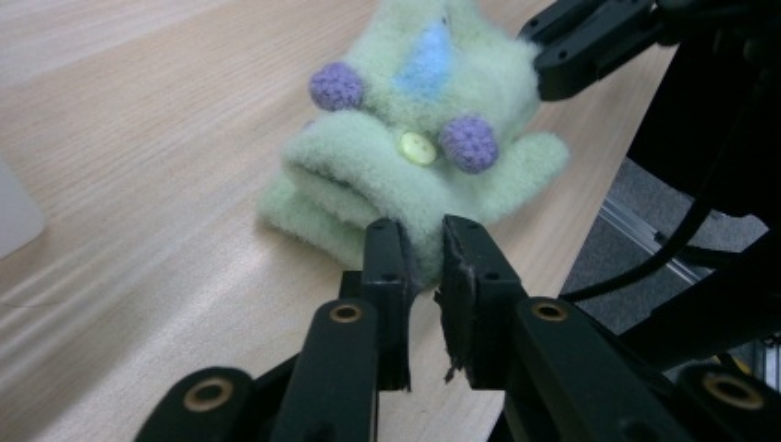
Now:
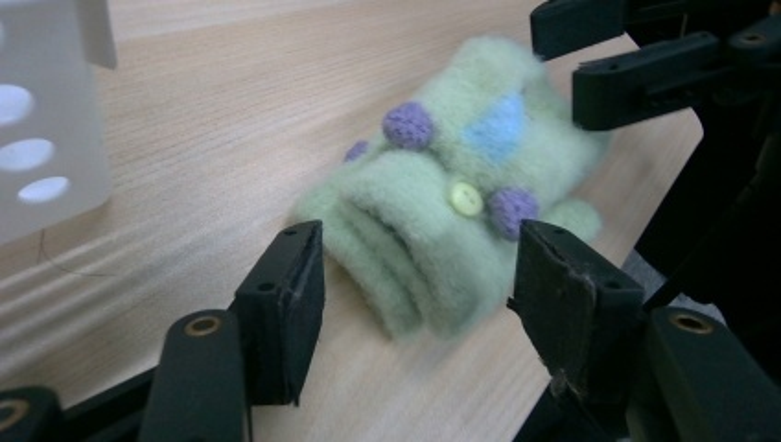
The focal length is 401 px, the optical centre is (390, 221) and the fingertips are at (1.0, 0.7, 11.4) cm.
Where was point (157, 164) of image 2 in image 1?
[92, 187]
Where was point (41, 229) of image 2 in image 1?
out of view
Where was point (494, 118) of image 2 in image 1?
[419, 55]
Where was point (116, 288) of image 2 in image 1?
[70, 312]
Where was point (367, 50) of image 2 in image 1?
[295, 30]
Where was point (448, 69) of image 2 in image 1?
[370, 25]
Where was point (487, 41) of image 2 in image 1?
out of view
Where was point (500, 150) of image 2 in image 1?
[432, 85]
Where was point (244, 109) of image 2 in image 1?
[174, 115]
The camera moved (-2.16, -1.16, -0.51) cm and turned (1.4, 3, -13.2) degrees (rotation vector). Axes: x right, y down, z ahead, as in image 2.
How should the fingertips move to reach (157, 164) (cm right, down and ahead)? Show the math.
In image 1: (92, 187)
Lens distortion: small
Corrected for the turn = (92, 187) rotated by (-1.4, -3, 13.2) degrees = (75, 124)
Shift in x = 75 − 157 = -82 px
Pixels from centre = 75 − 390 = -315 px
Depth = (focal length × move right − pixels from centre × move ahead) ÷ shift = (401 × (-2.16) − (-315) × (-0.51)) ÷ (-82) = (-866.16 − 160.65) ÷ (-82) = -1026.81 ÷ (-82) = 12.5 cm
Right of the camera = (x − centre x) × depth ÷ focal length = (157 − 390) × 12.5 ÷ 401 = -7.3 cm
Down from the camera = (y − centre y) × depth ÷ focal length = (164 − 221) × 12.5 ÷ 401 = -1.8 cm
From the fingertips = (right, down, depth) − fingertips = (-7.3, -1.8, 12.5) − (1.0, 0.7, 11.4) = (-8.3, -2.5, 1.1) cm
Would closing now pinch that exact spot? no
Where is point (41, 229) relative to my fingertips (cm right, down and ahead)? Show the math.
In image 1: out of view, so can't triangulate
Estimated depth ≈ 10.0 cm
Right of the camera = (x − centre x) × depth ÷ focal length = (41 − 390) × 10.0 ÷ 401 = -8.7 cm
Down from the camera = (y − centre y) × depth ÷ focal length = (229 − 221) × 10.0 ÷ 401 = 0.2 cm
From the fingertips = (right, down, depth) − fingertips = (-8.7, 0.2, 10.0) − (1.0, 0.7, 11.4) = (-9.7, -0.5, -1.4) cm
Would closing now pinch that exact spot? no
